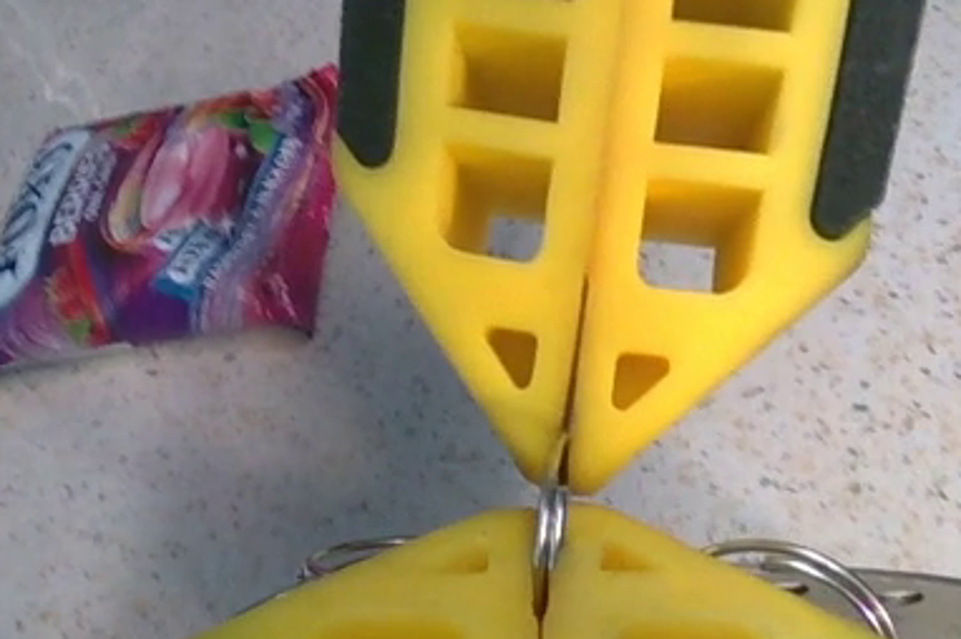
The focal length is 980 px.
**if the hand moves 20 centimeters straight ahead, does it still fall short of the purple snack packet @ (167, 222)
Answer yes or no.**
yes

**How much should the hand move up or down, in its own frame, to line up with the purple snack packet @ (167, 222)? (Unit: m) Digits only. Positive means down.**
0.097

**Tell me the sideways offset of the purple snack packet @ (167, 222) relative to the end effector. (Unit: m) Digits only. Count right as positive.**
-0.140

